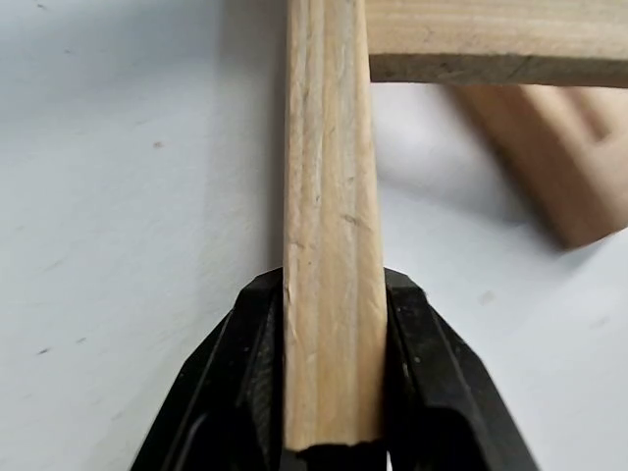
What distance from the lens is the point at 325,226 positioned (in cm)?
7.1

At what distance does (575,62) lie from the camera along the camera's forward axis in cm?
8.9

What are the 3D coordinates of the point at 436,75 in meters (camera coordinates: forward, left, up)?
(0.094, -0.036, 0.057)

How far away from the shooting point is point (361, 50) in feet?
0.28

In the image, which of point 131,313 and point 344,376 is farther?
point 131,313

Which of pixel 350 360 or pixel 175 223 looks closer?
pixel 350 360

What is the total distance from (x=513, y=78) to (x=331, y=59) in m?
0.06

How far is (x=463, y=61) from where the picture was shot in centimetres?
9.0

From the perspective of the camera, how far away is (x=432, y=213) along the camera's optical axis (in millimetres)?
123

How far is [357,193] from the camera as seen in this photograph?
0.241ft

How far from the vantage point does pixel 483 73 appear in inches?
3.67

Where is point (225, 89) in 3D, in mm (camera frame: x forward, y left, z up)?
(125, 40, 69)

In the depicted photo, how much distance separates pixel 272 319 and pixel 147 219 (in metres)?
0.07

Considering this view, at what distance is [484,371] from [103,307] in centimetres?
10.4

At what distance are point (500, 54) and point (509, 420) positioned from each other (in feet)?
0.32

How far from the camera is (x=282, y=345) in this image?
68 millimetres

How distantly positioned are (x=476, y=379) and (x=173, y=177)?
0.11m

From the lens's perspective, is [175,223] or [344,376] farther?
[175,223]

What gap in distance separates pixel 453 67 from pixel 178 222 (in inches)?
4.03

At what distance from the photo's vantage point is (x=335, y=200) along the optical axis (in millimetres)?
73

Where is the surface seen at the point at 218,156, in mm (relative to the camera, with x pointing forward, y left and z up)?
(114, 40, 37)
